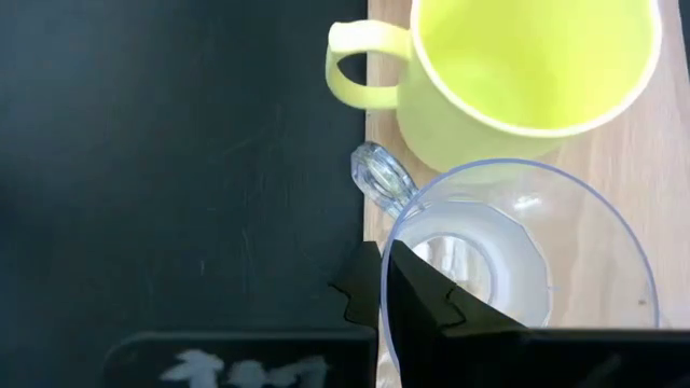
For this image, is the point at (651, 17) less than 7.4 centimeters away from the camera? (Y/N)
N

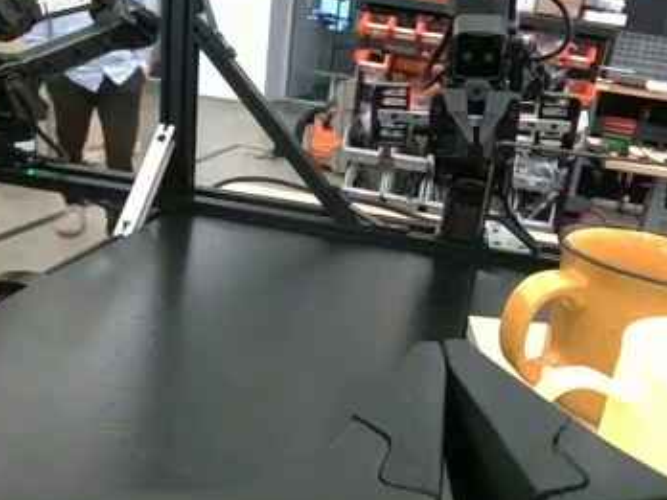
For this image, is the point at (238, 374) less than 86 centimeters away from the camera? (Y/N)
Y

